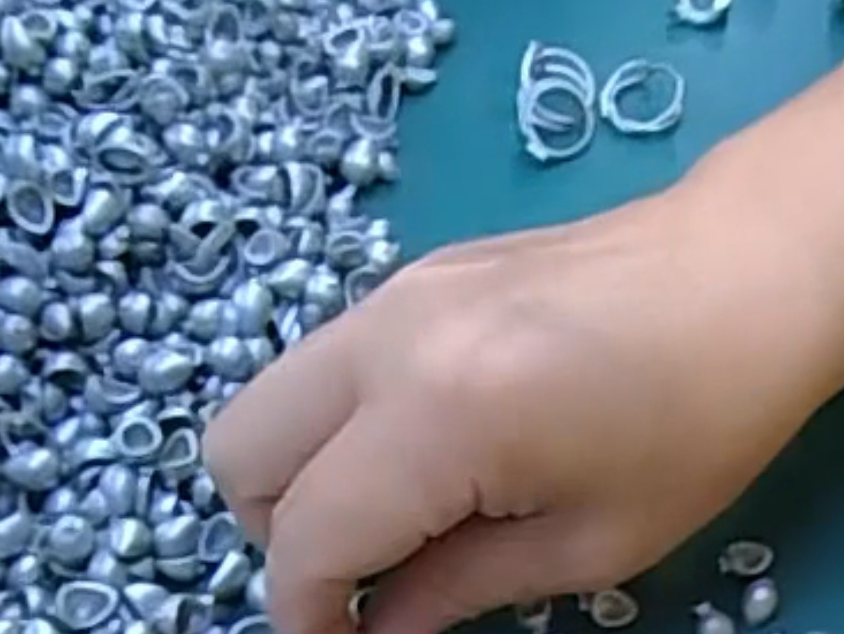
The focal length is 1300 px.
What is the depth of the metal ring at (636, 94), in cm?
34.5
